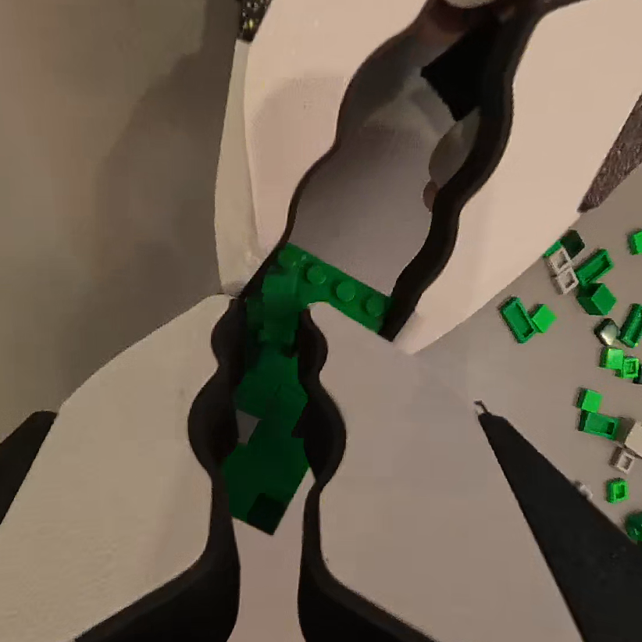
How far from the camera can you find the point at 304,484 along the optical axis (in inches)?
8.39

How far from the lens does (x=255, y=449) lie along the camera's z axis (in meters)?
0.14

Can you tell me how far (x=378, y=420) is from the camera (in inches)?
3.69

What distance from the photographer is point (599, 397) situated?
9.91 inches

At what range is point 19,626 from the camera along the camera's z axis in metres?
0.06

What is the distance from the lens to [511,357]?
0.24m

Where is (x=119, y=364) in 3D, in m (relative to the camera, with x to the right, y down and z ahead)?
(-0.034, 0.008, 0.102)

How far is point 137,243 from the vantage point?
7.44 inches

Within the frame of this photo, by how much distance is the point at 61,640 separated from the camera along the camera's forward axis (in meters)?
0.06

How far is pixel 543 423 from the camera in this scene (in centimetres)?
24.8
